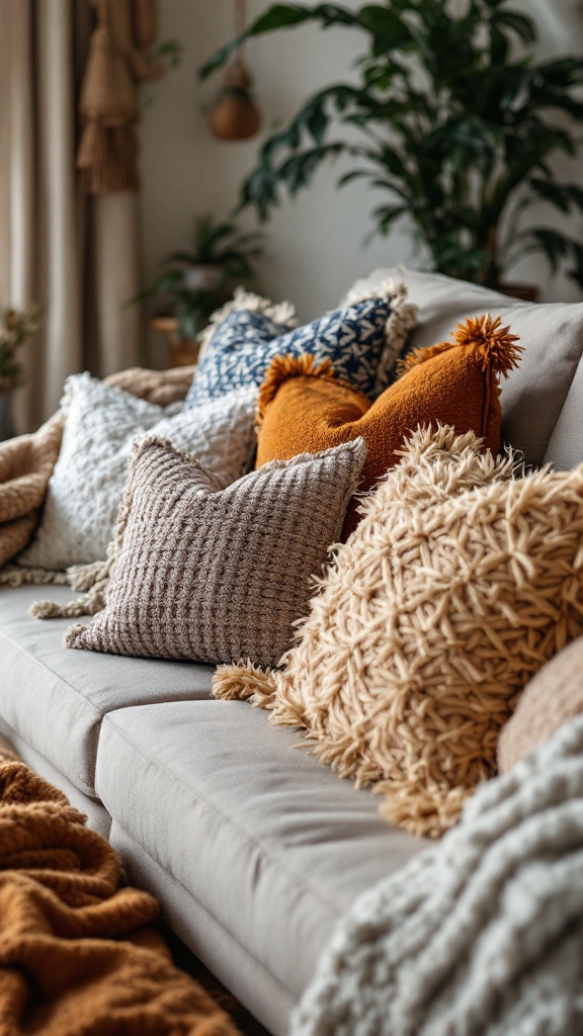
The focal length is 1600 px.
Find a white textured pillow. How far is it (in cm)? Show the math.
Location: (110, 457)
Endpoints: (18, 558), (253, 389)
Span in the image = √((253 − 18)² + (558 − 389)²) = 289 px
Actual span ≈ 54.4 cm
Depth = focal length × actual span ÷ span in the image = 1600 × 54.4 ÷ 289 = 301.2 cm
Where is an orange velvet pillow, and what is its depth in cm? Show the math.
Location: (398, 409)
Endpoints: (258, 432), (515, 365)
Span in the image = √((515 − 258)² + (432 − 365)²) = 266 px
Actual span ≈ 42.0 cm
Depth = focal length × actual span ÷ span in the image = 1600 × 42.0 ÷ 266 = 252.6 cm
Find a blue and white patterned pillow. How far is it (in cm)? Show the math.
Location: (319, 339)
Endpoints: (196, 370), (410, 325)
Span in the image = √((410 − 196)² + (370 − 325)²) = 219 px
Actual span ≈ 39.7 cm
Depth = focal length × actual span ÷ span in the image = 1600 × 39.7 ÷ 219 = 290.0 cm
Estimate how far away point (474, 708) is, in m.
2.048
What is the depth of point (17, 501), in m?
3.022
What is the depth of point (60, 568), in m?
3.064
